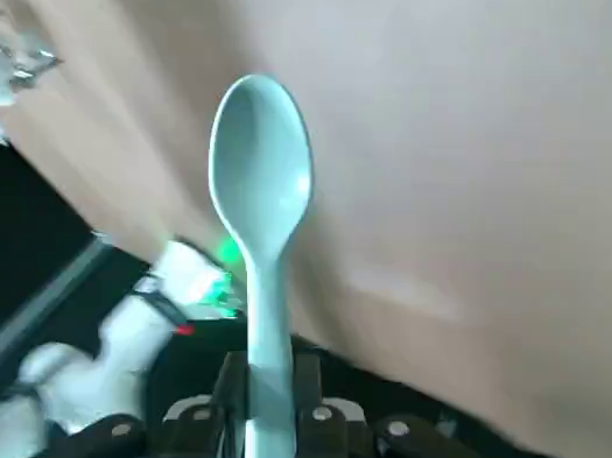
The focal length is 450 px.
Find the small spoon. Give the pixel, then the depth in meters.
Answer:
(261, 167), 0.146 meters

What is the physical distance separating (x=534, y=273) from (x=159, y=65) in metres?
0.446

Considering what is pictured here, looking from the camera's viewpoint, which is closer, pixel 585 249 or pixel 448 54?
pixel 448 54

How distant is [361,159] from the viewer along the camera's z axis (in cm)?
42.8

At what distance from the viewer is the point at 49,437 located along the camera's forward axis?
2.448 ft

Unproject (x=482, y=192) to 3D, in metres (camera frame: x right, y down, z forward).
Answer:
(0.145, -0.030, 0.373)

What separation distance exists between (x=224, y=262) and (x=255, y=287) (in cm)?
67.7

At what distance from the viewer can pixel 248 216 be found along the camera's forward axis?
0.480 ft

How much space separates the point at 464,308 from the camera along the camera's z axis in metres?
0.524

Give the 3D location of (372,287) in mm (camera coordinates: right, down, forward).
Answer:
(90, 79, 616)

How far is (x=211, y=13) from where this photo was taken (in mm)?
392

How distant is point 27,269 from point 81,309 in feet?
0.645

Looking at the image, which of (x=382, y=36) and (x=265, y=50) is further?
(x=265, y=50)

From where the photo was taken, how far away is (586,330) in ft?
1.410

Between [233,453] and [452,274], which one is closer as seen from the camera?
[233,453]

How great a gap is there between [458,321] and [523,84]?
1.125ft

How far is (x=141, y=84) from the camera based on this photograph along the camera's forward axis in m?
0.561

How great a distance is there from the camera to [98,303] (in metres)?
1.069
